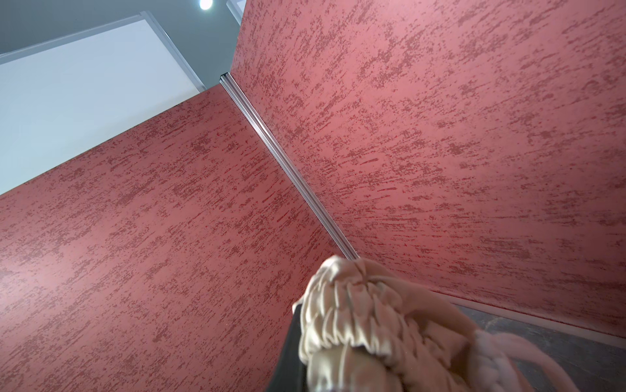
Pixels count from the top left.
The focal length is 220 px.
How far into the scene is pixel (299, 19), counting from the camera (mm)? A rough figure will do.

approximately 456 mm

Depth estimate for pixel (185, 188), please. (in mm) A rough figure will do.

approximately 692 mm

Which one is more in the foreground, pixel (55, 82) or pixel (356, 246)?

pixel (55, 82)

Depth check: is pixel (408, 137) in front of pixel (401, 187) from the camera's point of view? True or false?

true

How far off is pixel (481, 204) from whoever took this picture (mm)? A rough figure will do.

approximately 434 mm

